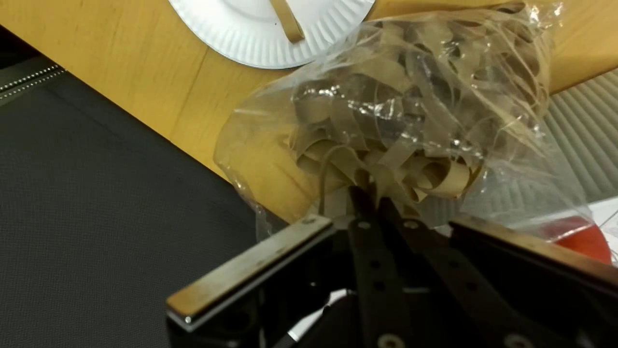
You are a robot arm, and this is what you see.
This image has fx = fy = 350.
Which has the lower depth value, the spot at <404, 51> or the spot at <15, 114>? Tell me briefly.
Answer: The spot at <404, 51>.
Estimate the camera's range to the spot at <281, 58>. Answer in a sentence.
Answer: I'd estimate 14.4 inches.
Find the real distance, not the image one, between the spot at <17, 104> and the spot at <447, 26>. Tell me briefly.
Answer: About 20.9 inches, straight-line.
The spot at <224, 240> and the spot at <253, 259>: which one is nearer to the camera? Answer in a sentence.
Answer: The spot at <253, 259> is closest.
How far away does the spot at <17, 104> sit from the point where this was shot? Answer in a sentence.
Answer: It's 18.3 inches away.
